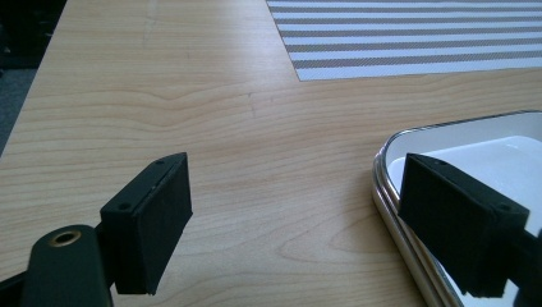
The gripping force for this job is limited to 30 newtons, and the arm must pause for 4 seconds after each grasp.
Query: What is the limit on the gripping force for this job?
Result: The gripping force is limited to 30 newtons.
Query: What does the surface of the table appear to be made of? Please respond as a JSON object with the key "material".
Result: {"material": "wood or wood-effect laminate"}
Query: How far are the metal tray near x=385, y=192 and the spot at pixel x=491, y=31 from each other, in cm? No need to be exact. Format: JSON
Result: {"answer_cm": 29}
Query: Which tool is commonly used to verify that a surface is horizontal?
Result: A spirit level.
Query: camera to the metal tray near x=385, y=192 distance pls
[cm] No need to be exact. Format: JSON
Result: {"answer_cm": 15}
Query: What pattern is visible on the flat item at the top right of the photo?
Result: It bears alternating grey and white stripes.
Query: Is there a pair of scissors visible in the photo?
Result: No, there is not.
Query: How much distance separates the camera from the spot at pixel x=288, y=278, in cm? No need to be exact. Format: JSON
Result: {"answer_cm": 14}
